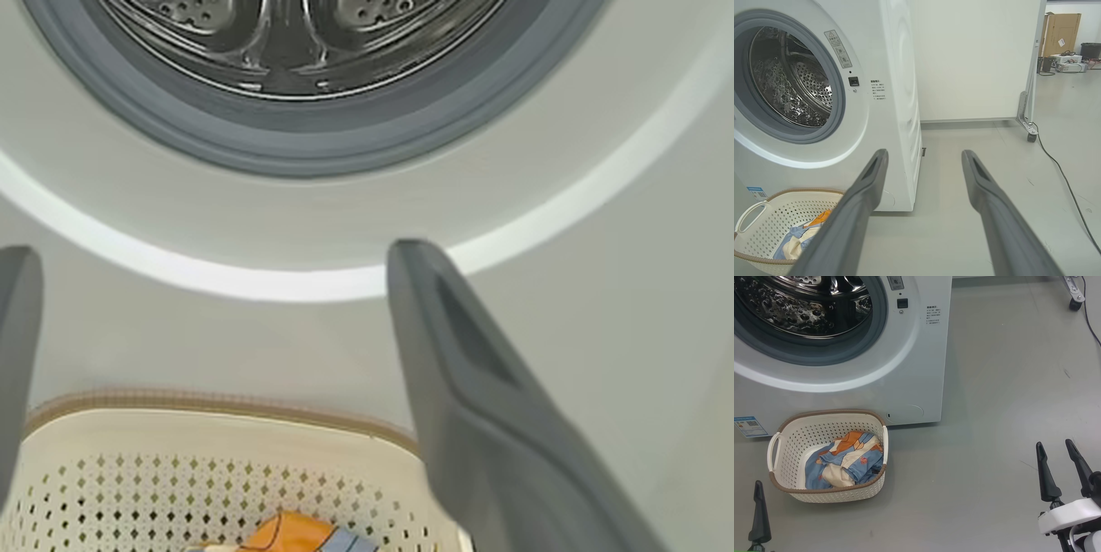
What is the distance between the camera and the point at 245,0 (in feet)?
1.583

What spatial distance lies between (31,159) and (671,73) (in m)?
0.355

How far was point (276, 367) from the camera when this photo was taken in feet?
1.853

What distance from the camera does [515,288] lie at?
0.552 metres

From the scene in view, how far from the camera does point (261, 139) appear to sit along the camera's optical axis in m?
0.498

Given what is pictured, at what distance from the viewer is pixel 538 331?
57.2 centimetres

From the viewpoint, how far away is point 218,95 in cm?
49.0

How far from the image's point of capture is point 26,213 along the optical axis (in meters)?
0.483

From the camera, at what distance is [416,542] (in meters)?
0.591

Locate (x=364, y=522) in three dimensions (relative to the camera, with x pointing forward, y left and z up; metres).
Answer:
(0.609, 0.003, -0.159)

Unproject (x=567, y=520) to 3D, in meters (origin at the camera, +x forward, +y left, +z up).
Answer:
(0.084, -0.017, -0.021)

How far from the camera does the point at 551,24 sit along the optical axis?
0.484m

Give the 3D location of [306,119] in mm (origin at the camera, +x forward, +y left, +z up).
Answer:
(503, 32, 88)

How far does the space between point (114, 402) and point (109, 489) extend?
0.215 feet
